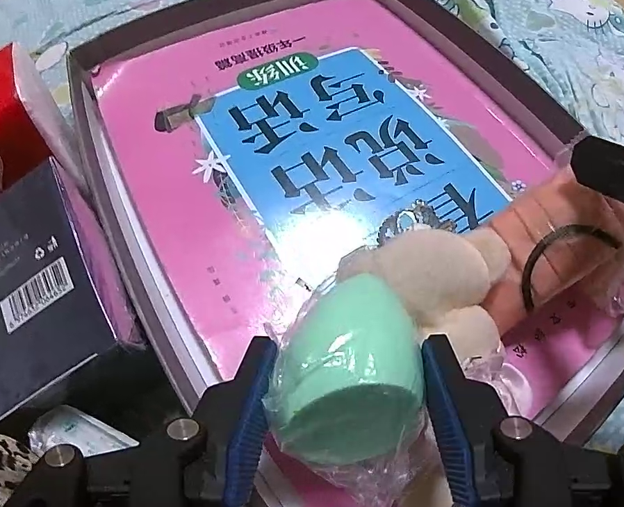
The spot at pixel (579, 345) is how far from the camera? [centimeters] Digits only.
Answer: 16.3
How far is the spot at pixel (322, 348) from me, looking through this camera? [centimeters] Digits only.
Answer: 10.3
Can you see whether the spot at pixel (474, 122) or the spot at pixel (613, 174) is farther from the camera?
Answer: spot at pixel (474, 122)
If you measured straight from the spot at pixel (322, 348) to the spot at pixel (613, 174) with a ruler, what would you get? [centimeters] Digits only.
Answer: 10.8
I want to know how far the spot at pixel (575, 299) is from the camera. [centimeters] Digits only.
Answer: 17.3
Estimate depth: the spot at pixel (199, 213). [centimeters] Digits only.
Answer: 18.8
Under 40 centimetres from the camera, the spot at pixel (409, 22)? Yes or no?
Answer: yes
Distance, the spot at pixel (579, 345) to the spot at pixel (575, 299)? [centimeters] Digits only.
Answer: 2.3
